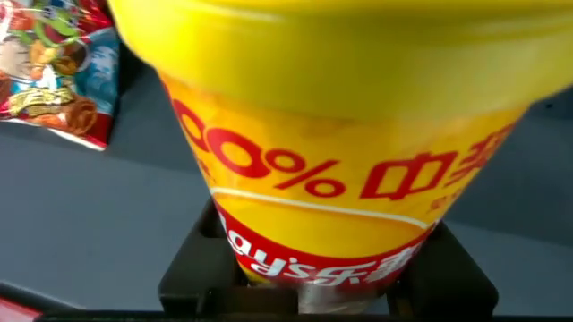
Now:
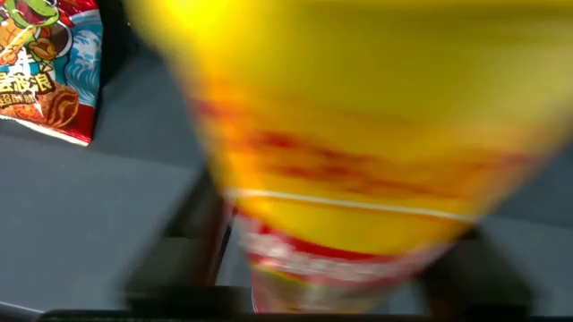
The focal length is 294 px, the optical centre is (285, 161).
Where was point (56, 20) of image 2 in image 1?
[76, 38]
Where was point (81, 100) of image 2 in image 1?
[99, 109]
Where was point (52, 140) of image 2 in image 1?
[74, 146]
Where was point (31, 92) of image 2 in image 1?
[56, 104]
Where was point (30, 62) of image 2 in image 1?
[56, 77]
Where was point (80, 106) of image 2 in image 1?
[98, 115]
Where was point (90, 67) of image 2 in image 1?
[108, 79]
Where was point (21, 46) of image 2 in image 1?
[47, 63]
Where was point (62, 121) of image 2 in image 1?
[81, 128]
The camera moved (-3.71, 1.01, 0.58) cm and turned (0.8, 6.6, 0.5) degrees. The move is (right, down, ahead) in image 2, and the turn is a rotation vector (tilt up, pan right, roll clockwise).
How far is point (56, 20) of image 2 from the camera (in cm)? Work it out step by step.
Same point in image 1: (76, 38)
Lens distortion: small
Corrected for the turn = (76, 38) rotated by (-0.8, -6.6, -0.5) degrees = (21, 33)
Parallax in x = 21 - 56 = -35 px
Pixels from centre = 21 - 285 = -264 px
Depth = (focal length · move right - pixels from centre · move ahead) / parallax = (294 · (-3.71) - (-264) · 0.58) / (-35) = (-1090.74 - (-153.12)) / (-35) = -937.62 / (-35) = 26.8 cm
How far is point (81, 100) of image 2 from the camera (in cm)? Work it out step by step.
Same point in image 1: (99, 109)
Lens distortion: small
Corrected for the turn = (99, 109) rotated by (-0.8, -6.6, -0.5) degrees = (48, 111)
Parallax in x = 48 - 81 = -33 px
Pixels from centre = 48 - 285 = -237 px
Depth = (focal length · move right - pixels from centre · move ahead) / parallax = (294 · (-3.71) - (-237) · 0.58) / (-33) = (-1090.74 - (-137.46)) / (-33) = -953.28 / (-33) = 28.9 cm
